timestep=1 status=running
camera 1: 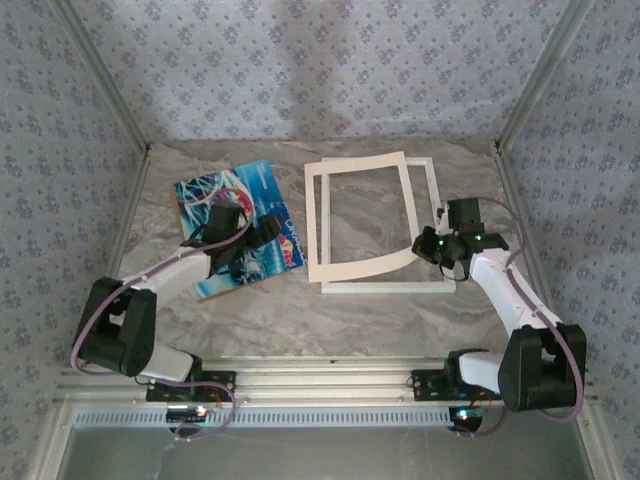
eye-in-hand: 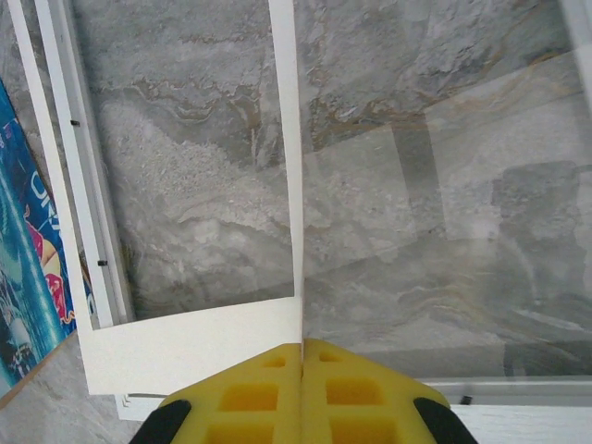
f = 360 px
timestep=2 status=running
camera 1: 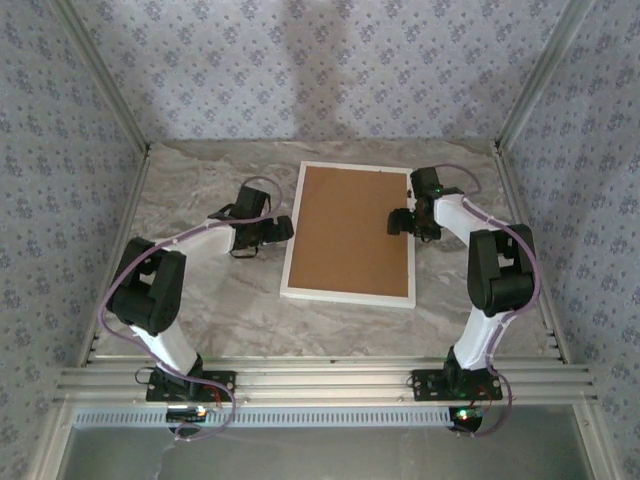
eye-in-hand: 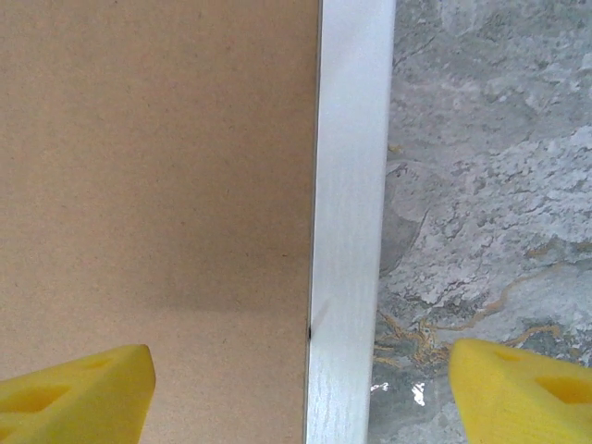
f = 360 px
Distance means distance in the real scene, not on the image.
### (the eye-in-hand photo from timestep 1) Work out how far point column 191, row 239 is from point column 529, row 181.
About 20.6 centimetres, straight-line.

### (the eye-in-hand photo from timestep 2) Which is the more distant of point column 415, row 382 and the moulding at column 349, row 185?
My answer is point column 415, row 382.

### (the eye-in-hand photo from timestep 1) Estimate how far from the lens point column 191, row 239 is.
Point column 191, row 239 sits about 25.8 centimetres away.

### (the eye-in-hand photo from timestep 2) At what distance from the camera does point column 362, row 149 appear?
The depth is 9.5 centimetres.

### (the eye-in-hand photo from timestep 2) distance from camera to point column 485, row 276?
About 11.9 centimetres.

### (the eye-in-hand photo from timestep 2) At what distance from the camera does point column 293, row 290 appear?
11.4 centimetres.

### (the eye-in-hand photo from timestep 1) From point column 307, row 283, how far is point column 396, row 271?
It comes to 5.3 centimetres.

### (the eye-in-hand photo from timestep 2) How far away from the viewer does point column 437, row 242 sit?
12.0 centimetres from the camera.

